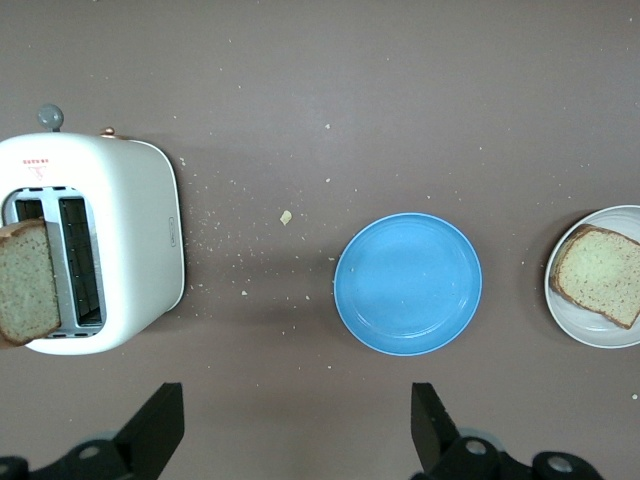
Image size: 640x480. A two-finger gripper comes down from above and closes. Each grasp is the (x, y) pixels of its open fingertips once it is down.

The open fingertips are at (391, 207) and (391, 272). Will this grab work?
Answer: Yes

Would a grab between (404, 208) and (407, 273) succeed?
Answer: Yes

